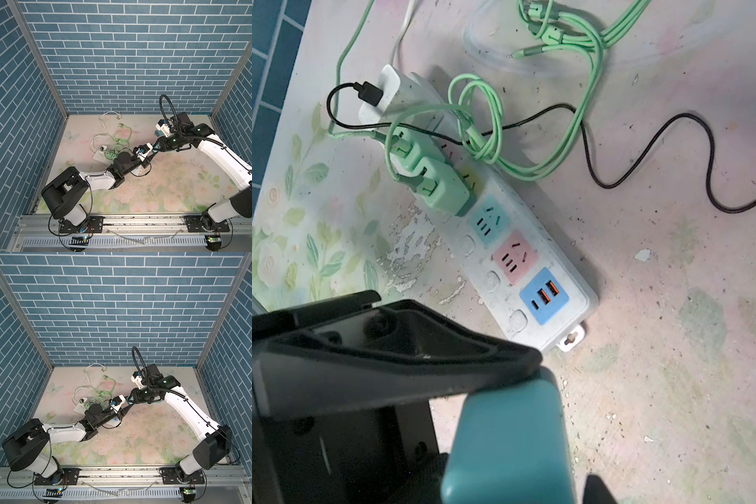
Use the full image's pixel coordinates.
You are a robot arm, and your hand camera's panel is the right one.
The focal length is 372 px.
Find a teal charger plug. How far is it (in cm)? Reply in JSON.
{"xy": [507, 439], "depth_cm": 8.0}
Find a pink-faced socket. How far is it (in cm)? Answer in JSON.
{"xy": [513, 260], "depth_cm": 32.5}
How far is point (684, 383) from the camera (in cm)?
28.5
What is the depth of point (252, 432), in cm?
11.3
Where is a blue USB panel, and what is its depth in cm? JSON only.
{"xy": [543, 293], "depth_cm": 31.3}
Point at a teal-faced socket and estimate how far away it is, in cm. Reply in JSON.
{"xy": [487, 219], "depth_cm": 33.9}
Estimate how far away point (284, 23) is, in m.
0.57
